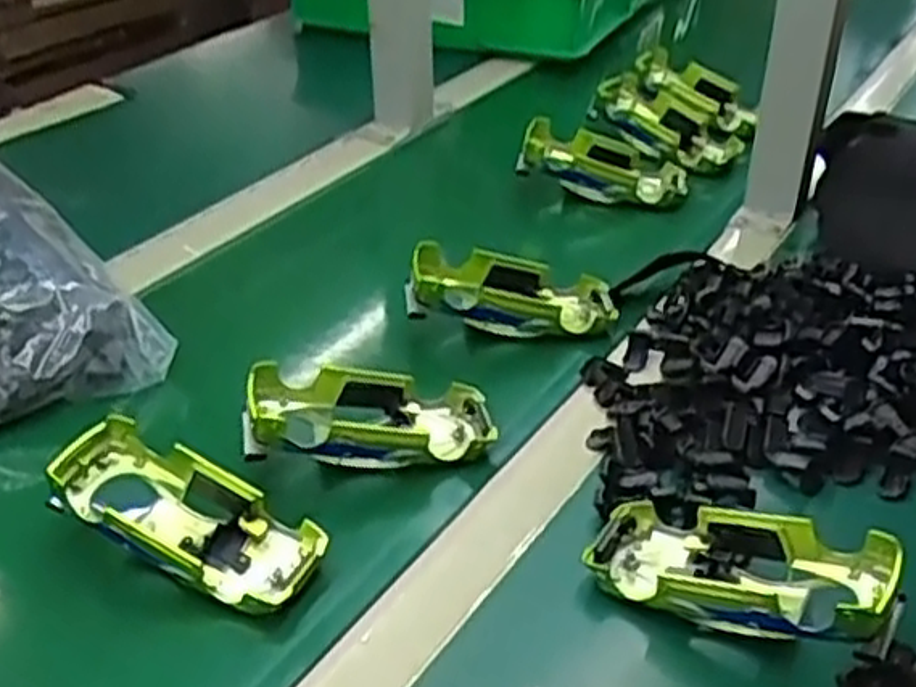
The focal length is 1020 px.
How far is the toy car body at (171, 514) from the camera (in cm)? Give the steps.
Endpoints: (66, 447), (306, 586)
Actual span: about 13.5 cm
Apparent span = sqrt((306 - 66)^2 + (586 - 447)^2) = 277 px
Depth = focal length * actual span / apparent span = 1020 * 13.5 / 277 = 49.7 cm
